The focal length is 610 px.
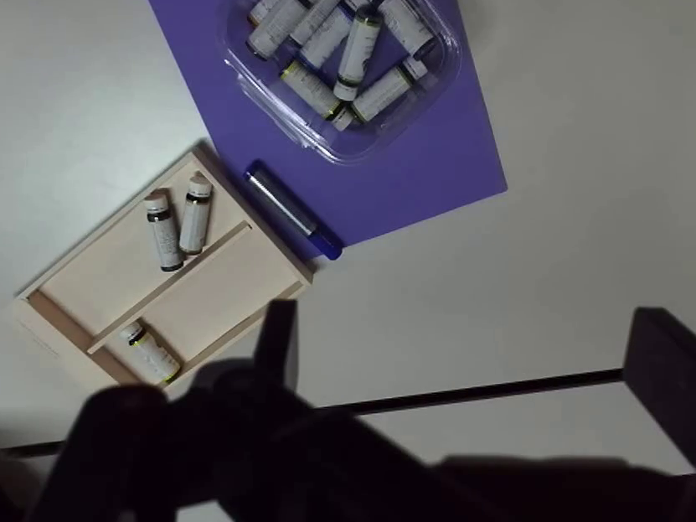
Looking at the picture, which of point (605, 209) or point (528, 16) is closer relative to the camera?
point (528, 16)

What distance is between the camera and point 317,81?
1.827 ft

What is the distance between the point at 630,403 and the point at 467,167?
1.179 ft

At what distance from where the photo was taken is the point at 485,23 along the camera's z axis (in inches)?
21.96

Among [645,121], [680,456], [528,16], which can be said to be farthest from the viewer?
[680,456]

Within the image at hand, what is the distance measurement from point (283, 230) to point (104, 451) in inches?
21.61

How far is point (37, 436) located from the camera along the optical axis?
755 mm

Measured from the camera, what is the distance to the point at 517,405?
731 mm

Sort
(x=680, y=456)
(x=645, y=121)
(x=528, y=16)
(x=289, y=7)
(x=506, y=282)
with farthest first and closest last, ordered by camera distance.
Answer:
(x=680, y=456)
(x=506, y=282)
(x=645, y=121)
(x=528, y=16)
(x=289, y=7)

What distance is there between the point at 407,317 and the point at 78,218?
1.195 feet

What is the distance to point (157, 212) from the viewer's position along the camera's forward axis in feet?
2.00

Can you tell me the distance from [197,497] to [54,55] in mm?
570

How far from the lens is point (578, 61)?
571 millimetres

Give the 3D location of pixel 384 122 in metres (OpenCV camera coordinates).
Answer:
(0.034, -0.131, 0.582)

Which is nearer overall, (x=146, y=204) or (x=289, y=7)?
(x=289, y=7)

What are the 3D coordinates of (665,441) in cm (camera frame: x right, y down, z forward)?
(38.8, 22.0, 75.0)

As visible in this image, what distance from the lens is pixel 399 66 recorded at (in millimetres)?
552

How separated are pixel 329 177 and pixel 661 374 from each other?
1.618 ft

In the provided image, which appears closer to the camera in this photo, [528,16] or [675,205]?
[528,16]

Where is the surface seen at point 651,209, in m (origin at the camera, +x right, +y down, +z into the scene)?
(0.312, -0.053, 0.630)

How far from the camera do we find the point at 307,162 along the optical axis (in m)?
0.61

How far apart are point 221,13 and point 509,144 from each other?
29.7cm

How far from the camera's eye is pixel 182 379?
696 millimetres
